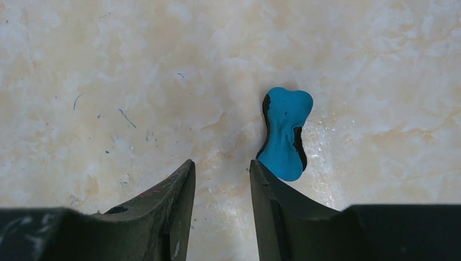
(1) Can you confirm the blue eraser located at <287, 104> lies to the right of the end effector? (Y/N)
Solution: Y
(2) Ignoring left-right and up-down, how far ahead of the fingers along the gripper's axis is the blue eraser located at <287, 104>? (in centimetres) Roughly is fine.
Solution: 6 cm in the pointing direction.
